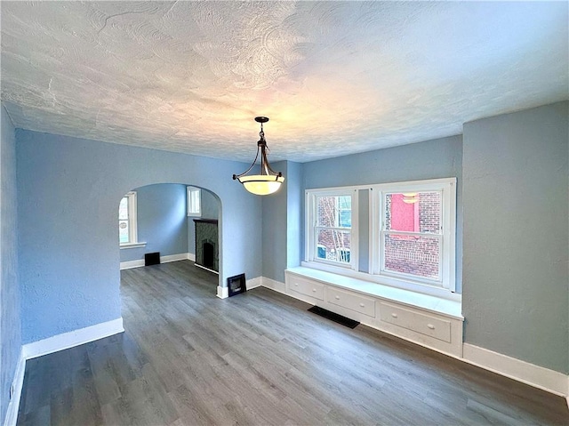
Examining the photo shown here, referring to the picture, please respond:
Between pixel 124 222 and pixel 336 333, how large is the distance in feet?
20.7

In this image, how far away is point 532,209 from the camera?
2.21 meters

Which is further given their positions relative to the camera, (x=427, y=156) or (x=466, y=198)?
(x=427, y=156)

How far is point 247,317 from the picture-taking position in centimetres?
362

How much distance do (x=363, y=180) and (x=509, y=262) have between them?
208 centimetres

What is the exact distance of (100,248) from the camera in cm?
313

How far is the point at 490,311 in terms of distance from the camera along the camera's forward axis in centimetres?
244

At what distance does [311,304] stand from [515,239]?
9.18ft

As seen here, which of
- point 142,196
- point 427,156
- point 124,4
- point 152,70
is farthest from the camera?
point 142,196

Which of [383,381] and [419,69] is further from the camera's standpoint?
[383,381]

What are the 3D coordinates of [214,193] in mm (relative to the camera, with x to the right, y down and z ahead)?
(-1234, -346, 4281)

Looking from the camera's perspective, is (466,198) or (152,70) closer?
(152,70)

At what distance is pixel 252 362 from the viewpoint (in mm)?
2604

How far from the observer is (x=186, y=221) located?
7.78m

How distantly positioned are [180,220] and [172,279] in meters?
2.60

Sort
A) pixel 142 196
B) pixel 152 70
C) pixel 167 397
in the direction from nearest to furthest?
pixel 152 70
pixel 167 397
pixel 142 196

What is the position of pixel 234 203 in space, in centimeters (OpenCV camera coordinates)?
(-94, -18, 455)

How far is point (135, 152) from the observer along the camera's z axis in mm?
3387

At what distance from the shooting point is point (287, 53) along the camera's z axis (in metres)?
1.32

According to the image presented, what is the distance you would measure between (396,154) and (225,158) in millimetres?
2776

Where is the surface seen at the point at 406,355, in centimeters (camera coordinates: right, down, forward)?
(137, 159, 271)

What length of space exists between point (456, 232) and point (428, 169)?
0.89 meters

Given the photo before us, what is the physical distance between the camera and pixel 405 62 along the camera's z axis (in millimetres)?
1429
